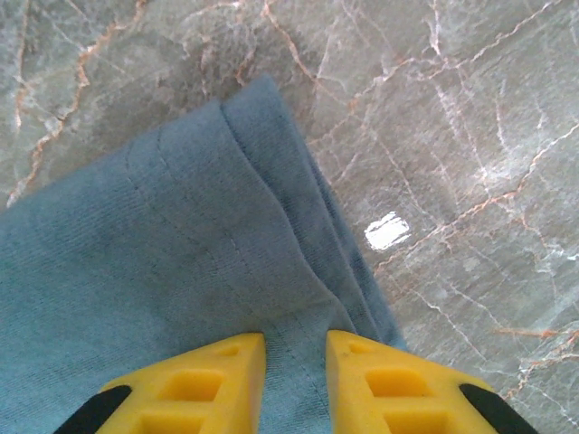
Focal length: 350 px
1. Please tell me the depth of the folded cloth seen at (163, 252) as seen from the camera.
It's roughly 7 centimeters from the lens.
2. how far is it the folded cloth seen at (163, 252) to the spot at pixel (431, 156)
Looks like 6 centimeters.
3. What depth does the camera see the spot at pixel (431, 156) at?
8 centimeters.
4. Depth to the spot at pixel (384, 212), please.
Maybe 9 centimeters.
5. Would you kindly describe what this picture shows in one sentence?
Two yellow gripper fingers with dark outer edges are positioned over a folded slate-blue fabric item lying on a grey, marble-patterned surface with white and rust-coloured veins.
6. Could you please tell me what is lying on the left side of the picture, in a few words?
A folded blue cloth
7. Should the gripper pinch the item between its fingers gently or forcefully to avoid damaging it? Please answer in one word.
Gently
